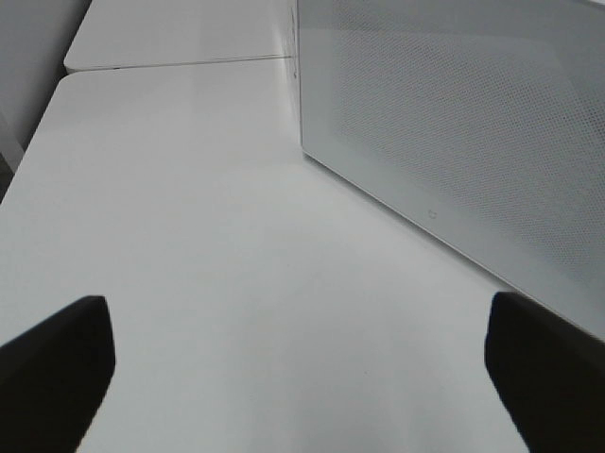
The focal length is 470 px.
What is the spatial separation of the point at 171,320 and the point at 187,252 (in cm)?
7.4

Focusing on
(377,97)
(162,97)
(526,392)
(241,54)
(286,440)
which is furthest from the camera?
(241,54)

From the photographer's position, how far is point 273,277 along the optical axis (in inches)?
17.13

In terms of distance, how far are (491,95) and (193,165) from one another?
0.34m

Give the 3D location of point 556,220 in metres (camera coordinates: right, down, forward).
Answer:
(0.185, 0.010, 0.340)

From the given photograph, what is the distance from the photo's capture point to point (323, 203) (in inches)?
19.54

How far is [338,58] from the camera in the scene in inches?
16.56

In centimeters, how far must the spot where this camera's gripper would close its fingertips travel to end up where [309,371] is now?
27.1

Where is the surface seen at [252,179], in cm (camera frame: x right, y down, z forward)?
(-5.4, -3.0, 52.6)

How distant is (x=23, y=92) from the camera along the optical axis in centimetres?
62.6

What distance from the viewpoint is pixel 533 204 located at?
347 millimetres

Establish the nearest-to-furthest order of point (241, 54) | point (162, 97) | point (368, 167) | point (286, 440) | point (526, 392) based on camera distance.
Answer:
point (526, 392) → point (286, 440) → point (368, 167) → point (162, 97) → point (241, 54)

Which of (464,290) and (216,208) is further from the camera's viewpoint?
(216,208)

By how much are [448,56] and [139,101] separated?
17.67 inches

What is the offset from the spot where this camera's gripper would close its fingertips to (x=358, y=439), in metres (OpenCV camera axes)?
(0.042, 0.136, 0.216)

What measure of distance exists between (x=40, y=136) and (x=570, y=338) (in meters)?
0.64

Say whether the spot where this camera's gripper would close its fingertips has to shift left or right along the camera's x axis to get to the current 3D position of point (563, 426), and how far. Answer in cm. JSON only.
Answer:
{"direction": "right", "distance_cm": 5.1}

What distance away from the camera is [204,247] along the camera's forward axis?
463 mm

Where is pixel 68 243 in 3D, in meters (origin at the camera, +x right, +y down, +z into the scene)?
(-0.234, 0.037, 0.475)

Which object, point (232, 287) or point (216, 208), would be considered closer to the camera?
point (232, 287)

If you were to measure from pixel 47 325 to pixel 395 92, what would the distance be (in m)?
0.34

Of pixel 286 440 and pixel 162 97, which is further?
pixel 162 97

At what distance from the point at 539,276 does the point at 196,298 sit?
293 millimetres

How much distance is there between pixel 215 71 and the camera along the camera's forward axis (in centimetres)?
68.6

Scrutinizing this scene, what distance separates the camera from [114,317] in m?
0.41

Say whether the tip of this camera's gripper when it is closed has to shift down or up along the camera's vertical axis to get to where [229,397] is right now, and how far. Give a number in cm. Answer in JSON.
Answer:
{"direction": "down", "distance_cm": 11.6}

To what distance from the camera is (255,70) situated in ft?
2.24
